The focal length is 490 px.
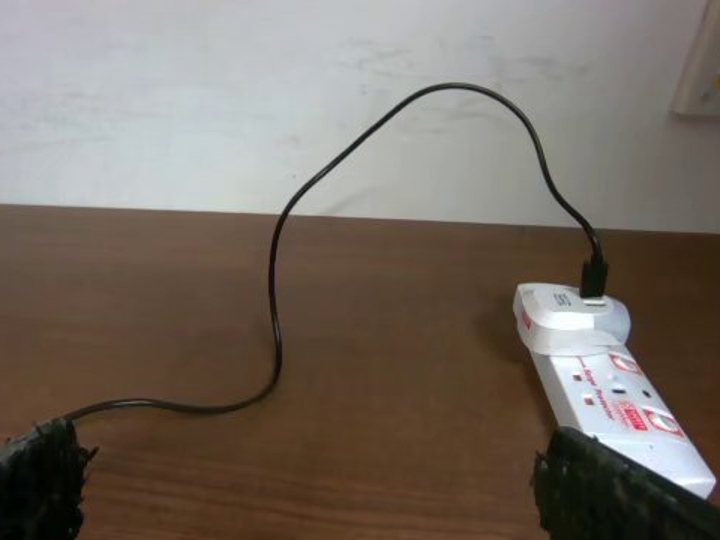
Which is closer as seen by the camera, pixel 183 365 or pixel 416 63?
pixel 183 365

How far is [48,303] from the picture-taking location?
16.75 inches

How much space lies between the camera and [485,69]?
535 mm

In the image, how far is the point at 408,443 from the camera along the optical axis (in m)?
0.31

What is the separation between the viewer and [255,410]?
329mm

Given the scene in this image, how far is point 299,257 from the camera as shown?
525 mm

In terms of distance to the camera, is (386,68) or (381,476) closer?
(381,476)

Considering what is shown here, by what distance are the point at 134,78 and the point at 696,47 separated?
598mm

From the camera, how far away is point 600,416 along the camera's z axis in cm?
29.8

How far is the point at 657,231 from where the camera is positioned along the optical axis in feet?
2.02

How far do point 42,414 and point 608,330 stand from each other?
402mm

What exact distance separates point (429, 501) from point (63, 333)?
1.048 ft

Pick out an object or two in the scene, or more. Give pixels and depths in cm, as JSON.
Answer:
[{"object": "white charger plug", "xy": [563, 312], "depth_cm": 36.8}, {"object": "socket", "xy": [606, 381], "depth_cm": 32.6}, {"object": "pale wall", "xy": [141, 90], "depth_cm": 54.9}]

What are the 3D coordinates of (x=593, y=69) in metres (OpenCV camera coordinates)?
(0.244, -0.211, 0.532)

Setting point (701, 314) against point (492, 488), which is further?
point (701, 314)

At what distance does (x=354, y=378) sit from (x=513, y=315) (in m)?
0.17

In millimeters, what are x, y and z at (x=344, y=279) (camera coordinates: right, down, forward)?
(-17, 10, 487)

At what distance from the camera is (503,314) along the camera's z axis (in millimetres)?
446
